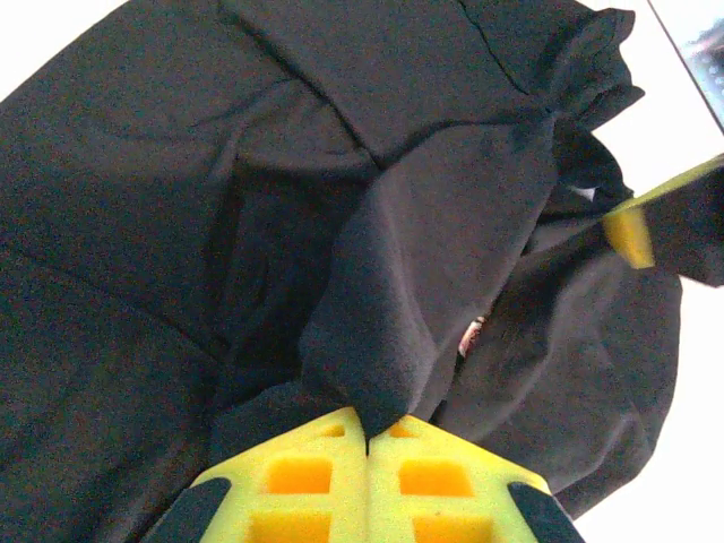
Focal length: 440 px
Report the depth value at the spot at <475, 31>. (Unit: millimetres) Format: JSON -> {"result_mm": 417}
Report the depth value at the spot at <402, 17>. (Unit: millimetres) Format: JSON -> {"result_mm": 395}
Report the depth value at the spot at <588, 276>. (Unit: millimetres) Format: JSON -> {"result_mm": 291}
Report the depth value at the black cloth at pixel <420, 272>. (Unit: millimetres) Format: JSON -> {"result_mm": 242}
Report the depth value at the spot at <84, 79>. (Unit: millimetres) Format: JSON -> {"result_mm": 285}
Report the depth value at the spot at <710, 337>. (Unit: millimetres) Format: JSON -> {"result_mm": 385}
